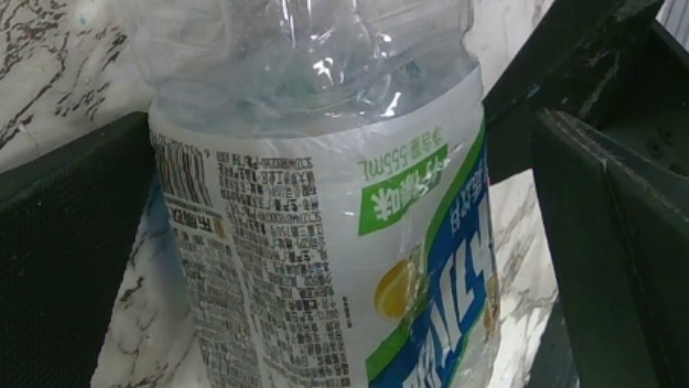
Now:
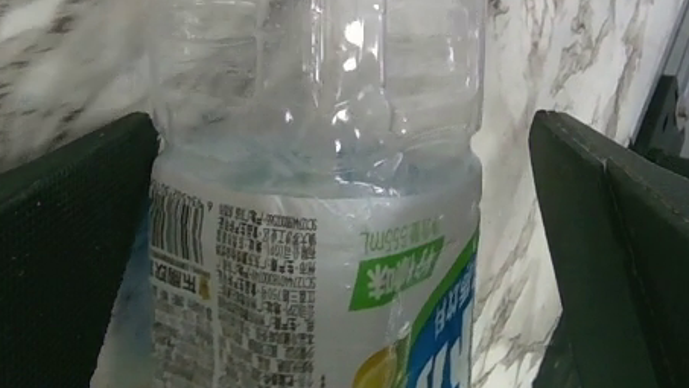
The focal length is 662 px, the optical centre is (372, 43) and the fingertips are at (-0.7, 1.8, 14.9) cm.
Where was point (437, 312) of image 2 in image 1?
[451, 213]
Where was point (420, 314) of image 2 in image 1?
[433, 220]
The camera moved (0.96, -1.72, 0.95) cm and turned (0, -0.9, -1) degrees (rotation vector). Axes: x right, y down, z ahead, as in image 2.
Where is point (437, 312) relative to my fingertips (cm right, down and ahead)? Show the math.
Same point in image 1: (451, 213)
Lens distortion: small
Corrected for the turn = (451, 213) rotated by (0, 0.9, 1) degrees = (459, 215)
Disparity in y = 215 − 312 = -97 px
Pixels from centre = 215 − 43 = 172 px
Depth = (focal length × move down − pixels from centre × move ahead) / disparity = (662 × (-1.72) − 172 × 0.95) / (-97) = (-1138.64 − 163.4) / (-97) = -1302.04 / (-97) = 13.4 cm
Right of the camera = (x − centre x) × depth / focal length = (437 − 372) × 13.4 / 662 = 1.3 cm
Down from the camera = (y − centre y) × depth / focal length = (312 − 43) × 13.4 / 662 = 5.4 cm
From the fingertips = (right, down, depth) − fingertips = (1.3, 5.4, 13.4) − (-0.7, 1.8, 14.9) = (2.0, 3.6, -1.5) cm
Between the fingers? maybe
